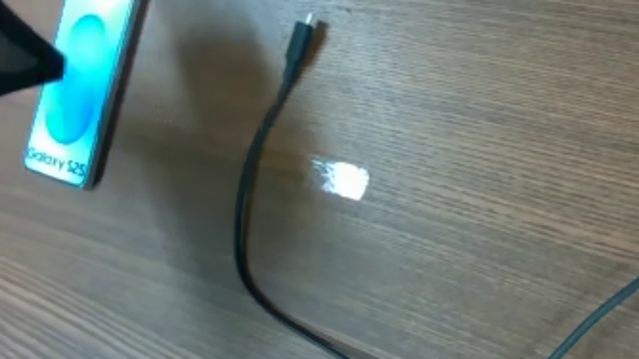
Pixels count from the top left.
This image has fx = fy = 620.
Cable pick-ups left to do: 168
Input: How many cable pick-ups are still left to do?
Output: 168 pick-ups
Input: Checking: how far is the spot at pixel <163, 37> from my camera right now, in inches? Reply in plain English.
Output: It's 17.2 in away.
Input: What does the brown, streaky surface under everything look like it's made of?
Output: Wood
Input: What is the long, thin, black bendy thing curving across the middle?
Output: A charging cable
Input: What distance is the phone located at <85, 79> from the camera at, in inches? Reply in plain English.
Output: The phone located at <85, 79> sits about 17.9 in away.
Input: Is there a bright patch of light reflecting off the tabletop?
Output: Yes, near the middle
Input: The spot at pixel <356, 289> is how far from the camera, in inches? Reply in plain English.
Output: That's 13.5 in.
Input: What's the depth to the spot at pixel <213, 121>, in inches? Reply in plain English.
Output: 16.0 in or so.
